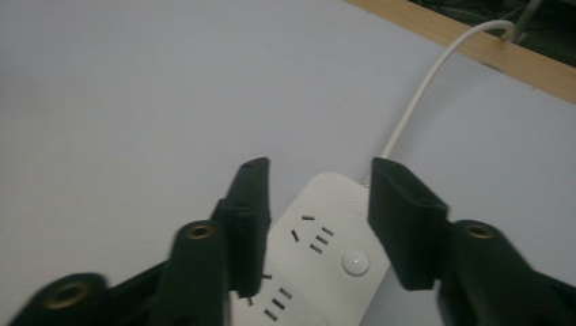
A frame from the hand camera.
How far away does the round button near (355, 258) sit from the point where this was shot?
16.2 centimetres
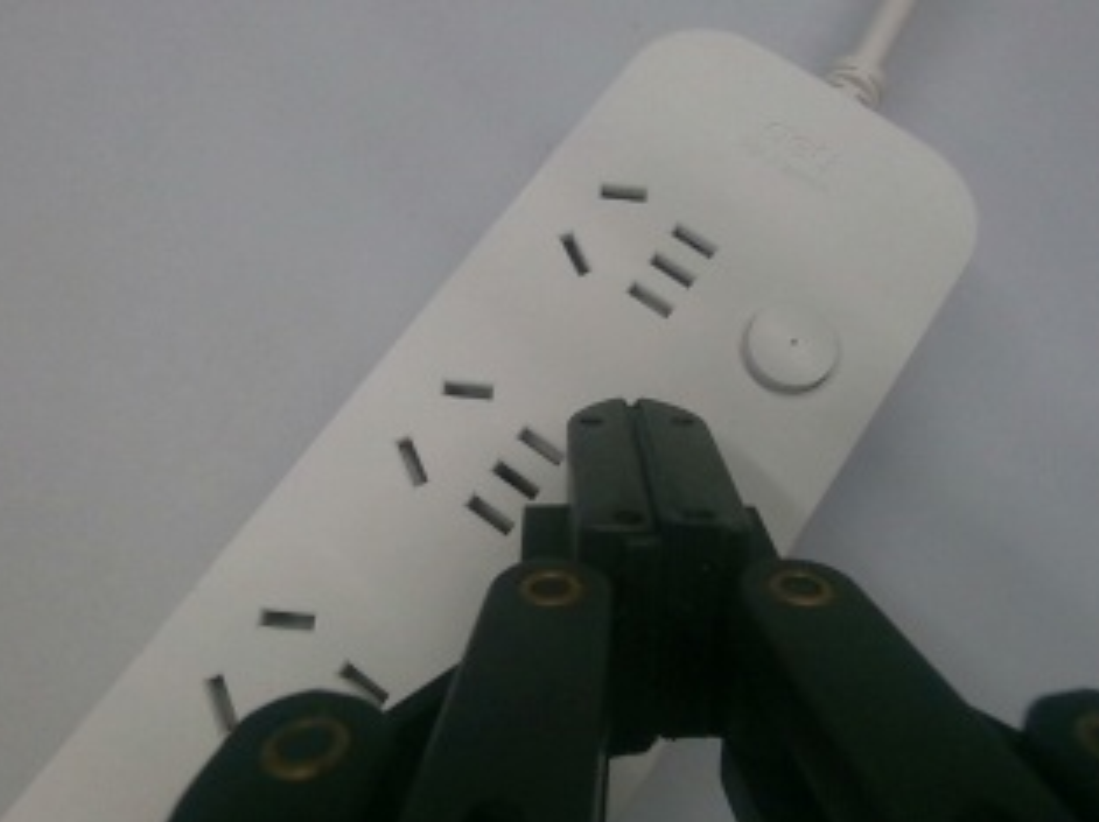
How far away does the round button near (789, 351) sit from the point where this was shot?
11.7 centimetres
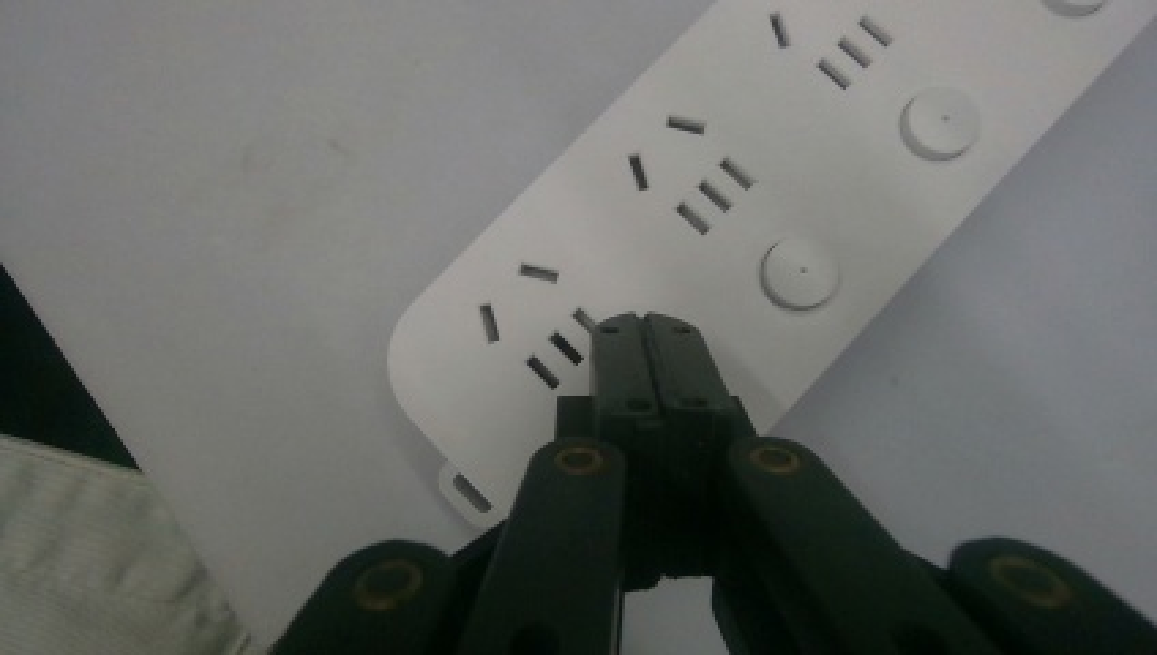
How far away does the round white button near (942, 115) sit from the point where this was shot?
11.7 centimetres
